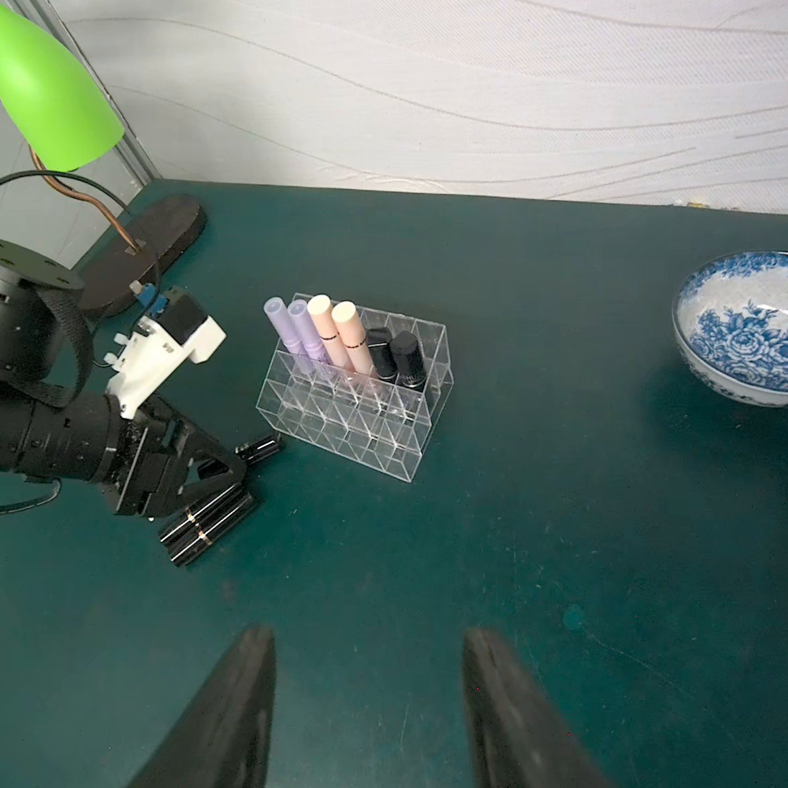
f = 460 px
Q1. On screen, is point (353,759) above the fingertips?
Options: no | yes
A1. no

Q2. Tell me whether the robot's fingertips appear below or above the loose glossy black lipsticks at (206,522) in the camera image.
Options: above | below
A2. below

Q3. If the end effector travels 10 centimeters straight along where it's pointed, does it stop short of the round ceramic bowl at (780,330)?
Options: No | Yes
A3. Yes

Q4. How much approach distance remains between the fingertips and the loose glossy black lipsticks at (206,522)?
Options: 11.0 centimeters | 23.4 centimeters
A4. 23.4 centimeters

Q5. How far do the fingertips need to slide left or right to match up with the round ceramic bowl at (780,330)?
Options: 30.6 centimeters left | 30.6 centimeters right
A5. 30.6 centimeters right

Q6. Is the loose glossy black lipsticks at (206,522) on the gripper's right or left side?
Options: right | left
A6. left

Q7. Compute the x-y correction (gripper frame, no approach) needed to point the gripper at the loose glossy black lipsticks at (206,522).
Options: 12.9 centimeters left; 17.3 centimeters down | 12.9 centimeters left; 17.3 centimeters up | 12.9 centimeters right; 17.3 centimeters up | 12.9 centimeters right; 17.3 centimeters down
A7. 12.9 centimeters left; 17.3 centimeters down

